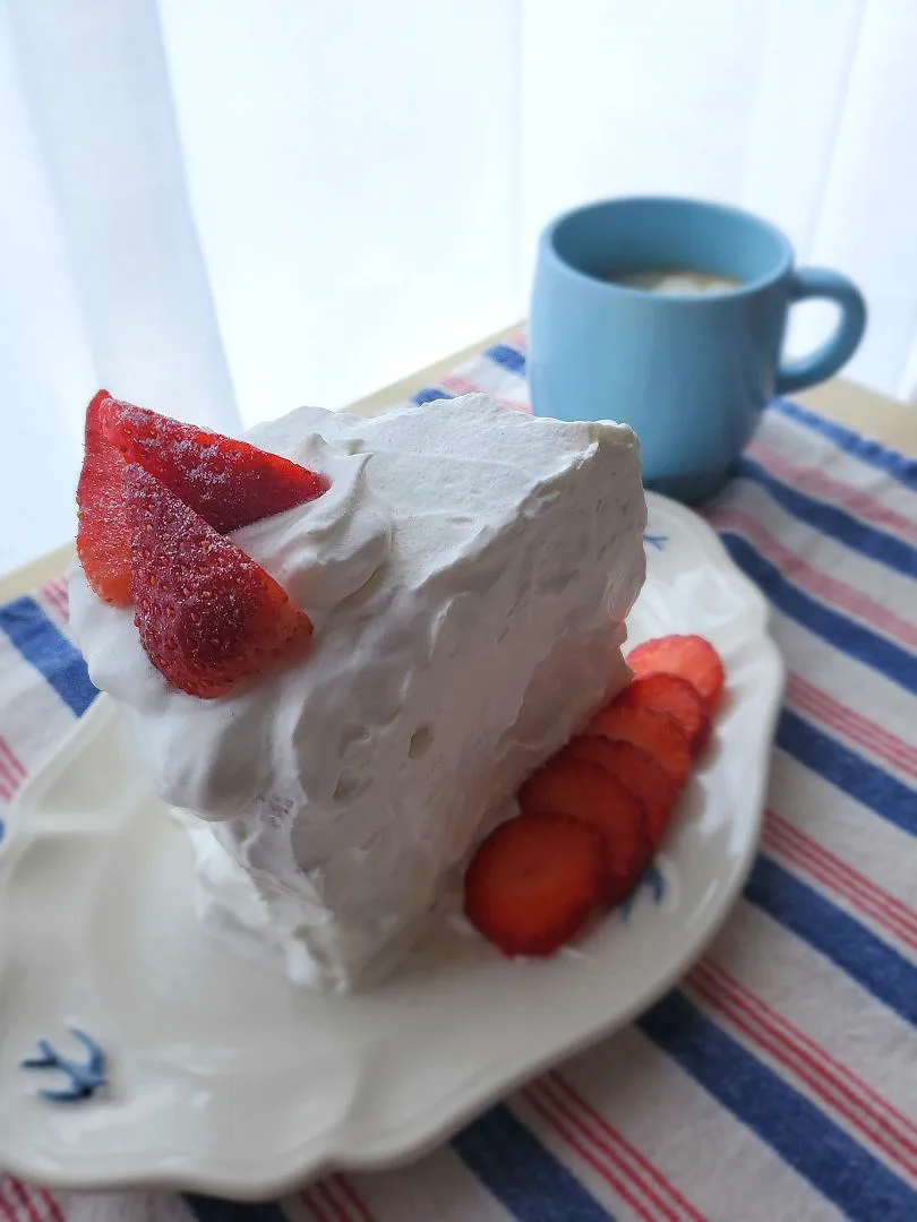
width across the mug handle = 29 mm
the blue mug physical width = 108 mm
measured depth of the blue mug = 540 mm
